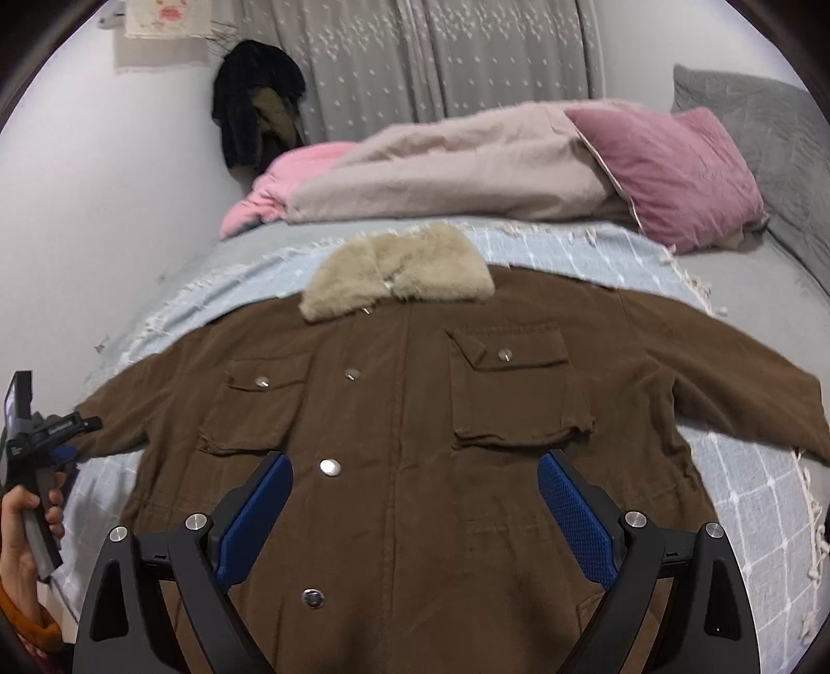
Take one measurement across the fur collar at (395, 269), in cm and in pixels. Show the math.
Physical size ≈ 23.5 cm
Opposite edges: (309, 281), (482, 257)
Size in the image = √((482 − 309)² + (281 − 257)²) = 175 px
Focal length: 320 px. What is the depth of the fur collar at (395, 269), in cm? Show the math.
Distance = focal length × physical size ÷ size in the image = 320 × 23.5 ÷ 175 = 43.0 cm
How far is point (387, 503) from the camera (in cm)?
20.8
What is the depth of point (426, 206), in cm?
64.0
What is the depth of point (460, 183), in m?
0.594
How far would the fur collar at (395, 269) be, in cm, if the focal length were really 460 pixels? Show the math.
Distance = focal length × physical size ÷ size in the image = 460 × 23.5 ÷ 175 = 61.8 cm
